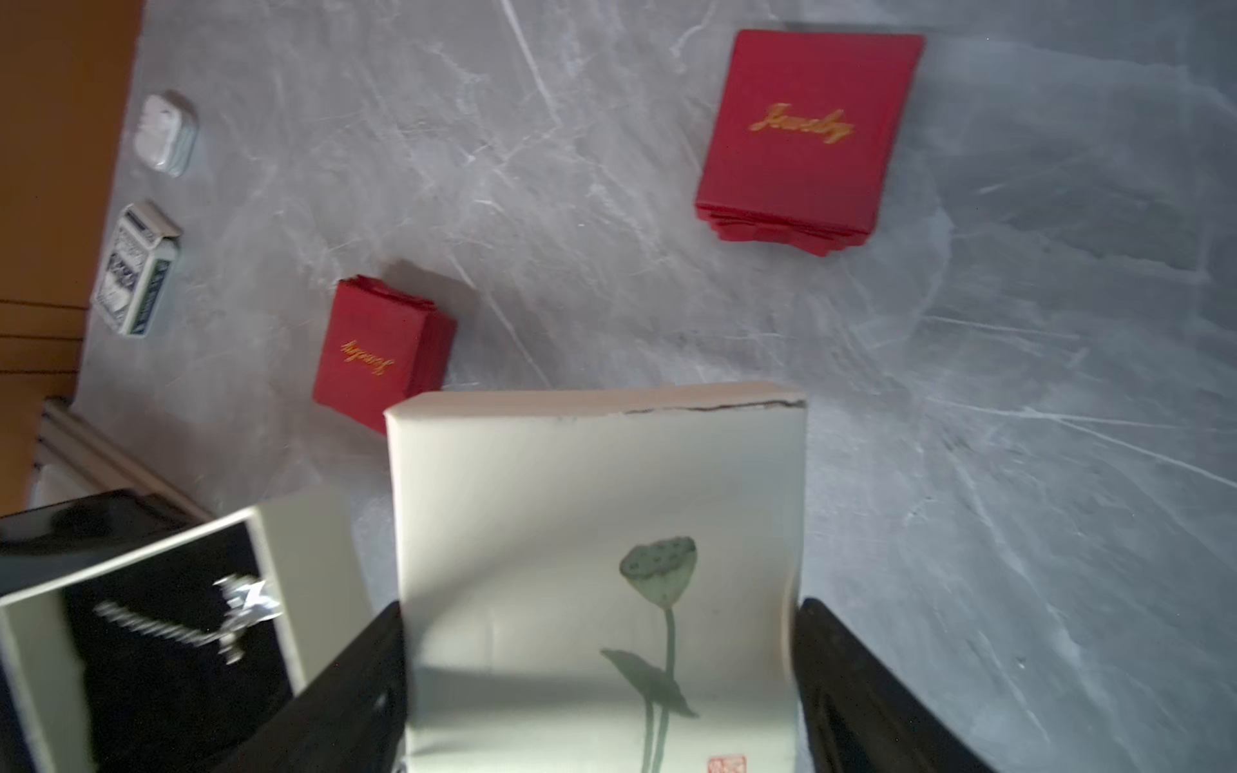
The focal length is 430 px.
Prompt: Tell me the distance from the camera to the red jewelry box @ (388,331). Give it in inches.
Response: 11.5 inches

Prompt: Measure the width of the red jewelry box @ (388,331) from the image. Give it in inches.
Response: 3.5 inches

